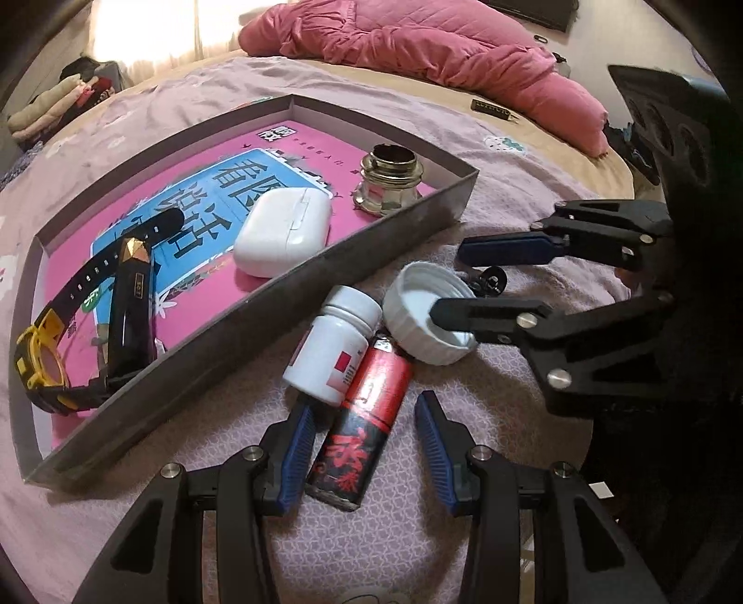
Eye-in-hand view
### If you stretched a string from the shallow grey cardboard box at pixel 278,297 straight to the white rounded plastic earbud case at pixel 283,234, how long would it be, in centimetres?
~3 centimetres

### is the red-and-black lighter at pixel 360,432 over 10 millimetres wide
yep

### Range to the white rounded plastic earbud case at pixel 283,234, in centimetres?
I'd say 12 centimetres.

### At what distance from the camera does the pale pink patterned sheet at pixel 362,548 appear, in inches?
That's 3 inches.

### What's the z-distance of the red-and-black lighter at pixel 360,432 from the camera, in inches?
The red-and-black lighter at pixel 360,432 sits about 4 inches away.

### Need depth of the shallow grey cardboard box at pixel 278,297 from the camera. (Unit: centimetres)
Looks like 10 centimetres.

